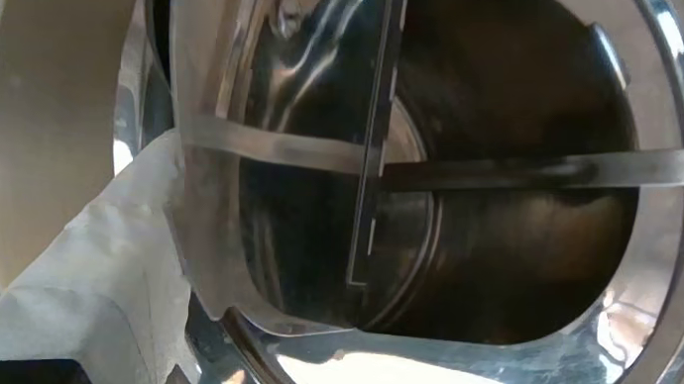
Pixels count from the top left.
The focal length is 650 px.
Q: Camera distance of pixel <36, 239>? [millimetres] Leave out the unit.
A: 184
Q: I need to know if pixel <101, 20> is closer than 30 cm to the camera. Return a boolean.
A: True
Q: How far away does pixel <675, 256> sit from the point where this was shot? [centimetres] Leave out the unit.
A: 26.6
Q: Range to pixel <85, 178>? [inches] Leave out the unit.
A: 7.4
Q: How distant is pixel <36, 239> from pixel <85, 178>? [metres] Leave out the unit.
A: 0.021
